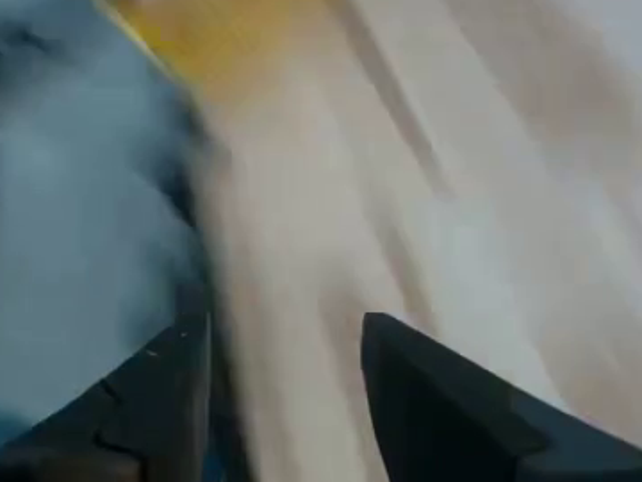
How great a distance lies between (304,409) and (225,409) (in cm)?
4.5

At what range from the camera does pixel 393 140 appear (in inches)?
12.09

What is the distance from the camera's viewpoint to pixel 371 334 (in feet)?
0.330

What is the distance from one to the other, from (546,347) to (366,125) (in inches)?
5.64

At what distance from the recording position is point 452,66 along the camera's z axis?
30.8cm

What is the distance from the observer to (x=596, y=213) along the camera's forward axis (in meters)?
0.252

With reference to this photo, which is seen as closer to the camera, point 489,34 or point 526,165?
point 526,165

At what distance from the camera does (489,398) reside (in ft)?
0.243

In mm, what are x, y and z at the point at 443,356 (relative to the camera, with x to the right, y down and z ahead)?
(17, 17, 88)

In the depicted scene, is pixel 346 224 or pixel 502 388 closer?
pixel 502 388

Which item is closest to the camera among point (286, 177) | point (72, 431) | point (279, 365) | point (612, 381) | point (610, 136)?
point (72, 431)

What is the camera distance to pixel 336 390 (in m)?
0.271

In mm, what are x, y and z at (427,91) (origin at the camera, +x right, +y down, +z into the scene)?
(53, -77, 309)

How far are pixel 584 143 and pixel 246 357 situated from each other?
18.4cm

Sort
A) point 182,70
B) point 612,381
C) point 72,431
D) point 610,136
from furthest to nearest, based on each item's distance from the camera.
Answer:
point 182,70, point 610,136, point 612,381, point 72,431

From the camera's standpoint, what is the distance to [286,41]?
0.369 metres

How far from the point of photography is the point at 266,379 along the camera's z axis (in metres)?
0.288

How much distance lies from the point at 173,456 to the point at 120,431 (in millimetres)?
13

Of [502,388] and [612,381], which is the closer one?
[502,388]

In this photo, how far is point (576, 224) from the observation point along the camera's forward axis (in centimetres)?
25.4

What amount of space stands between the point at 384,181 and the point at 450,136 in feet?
0.123

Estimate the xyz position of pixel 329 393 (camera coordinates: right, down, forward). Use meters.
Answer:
(0.003, 0.071, 0.272)

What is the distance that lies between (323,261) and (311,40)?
0.148 m
